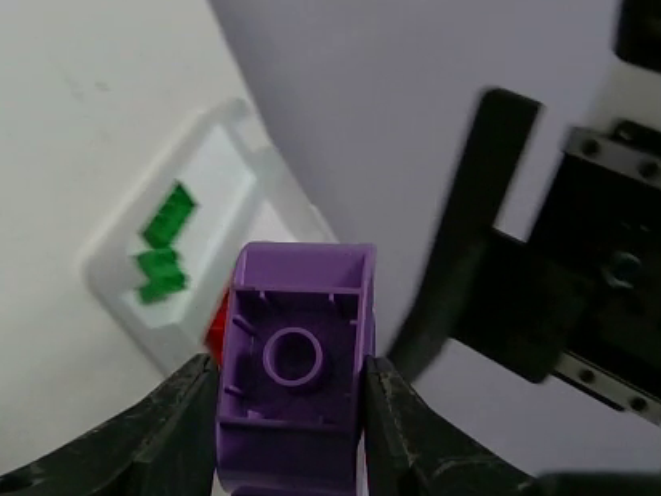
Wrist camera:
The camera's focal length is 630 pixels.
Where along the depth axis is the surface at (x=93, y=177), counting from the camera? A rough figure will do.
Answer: Estimated at 42 cm.
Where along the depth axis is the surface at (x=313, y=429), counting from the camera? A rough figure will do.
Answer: Estimated at 13 cm.
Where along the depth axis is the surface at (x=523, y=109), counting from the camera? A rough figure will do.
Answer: Estimated at 21 cm.
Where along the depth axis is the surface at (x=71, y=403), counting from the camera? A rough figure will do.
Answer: Estimated at 34 cm.
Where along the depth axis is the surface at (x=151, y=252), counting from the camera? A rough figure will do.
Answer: Estimated at 42 cm.
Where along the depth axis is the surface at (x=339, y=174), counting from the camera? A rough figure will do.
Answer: Estimated at 76 cm.
